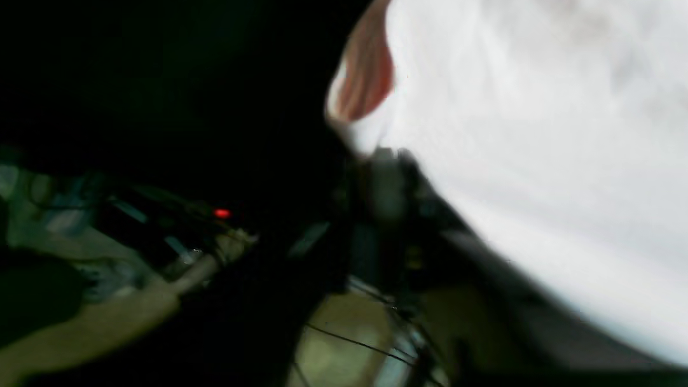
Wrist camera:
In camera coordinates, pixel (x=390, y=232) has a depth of 3.8 in.
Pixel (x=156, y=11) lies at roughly 5.4 in from the camera.
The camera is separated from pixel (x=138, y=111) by 5.4 in.
